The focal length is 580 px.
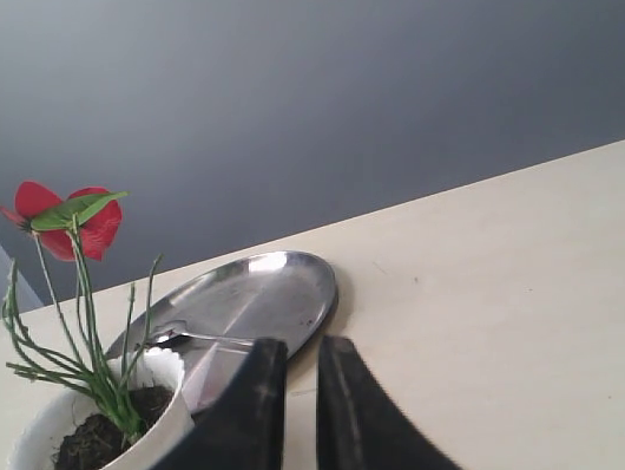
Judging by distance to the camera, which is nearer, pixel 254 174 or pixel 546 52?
pixel 546 52

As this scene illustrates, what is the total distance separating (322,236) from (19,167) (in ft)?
2.579

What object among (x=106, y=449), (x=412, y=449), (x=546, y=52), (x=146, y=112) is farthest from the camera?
(x=146, y=112)

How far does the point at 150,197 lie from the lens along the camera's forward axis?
3.756 ft

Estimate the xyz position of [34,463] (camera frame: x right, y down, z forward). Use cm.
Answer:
(-18.5, 15.2, 39.1)

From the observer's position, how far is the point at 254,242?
3.748 feet

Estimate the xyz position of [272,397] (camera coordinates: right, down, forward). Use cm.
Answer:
(-0.6, 2.5, 9.1)

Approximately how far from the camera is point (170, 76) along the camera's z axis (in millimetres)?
1001

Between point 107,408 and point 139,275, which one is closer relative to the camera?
point 107,408

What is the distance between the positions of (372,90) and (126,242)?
0.615m

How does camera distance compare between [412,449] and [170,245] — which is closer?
[412,449]

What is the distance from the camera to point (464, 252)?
1.807 feet

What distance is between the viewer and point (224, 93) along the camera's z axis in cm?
99.4

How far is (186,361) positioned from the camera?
57.4 centimetres

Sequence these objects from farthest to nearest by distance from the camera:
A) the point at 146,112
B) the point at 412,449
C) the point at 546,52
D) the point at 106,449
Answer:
the point at 146,112 > the point at 546,52 > the point at 106,449 > the point at 412,449

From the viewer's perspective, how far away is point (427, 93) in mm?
911

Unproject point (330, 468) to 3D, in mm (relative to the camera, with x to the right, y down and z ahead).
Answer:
(3, 38, 95)

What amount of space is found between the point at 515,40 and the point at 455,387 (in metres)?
0.612

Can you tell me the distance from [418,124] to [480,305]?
20.55 inches

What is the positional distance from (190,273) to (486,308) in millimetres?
423

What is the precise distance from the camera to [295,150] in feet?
3.340

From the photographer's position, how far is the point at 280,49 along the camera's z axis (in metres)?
0.930

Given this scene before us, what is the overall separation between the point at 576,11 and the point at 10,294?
78.0cm
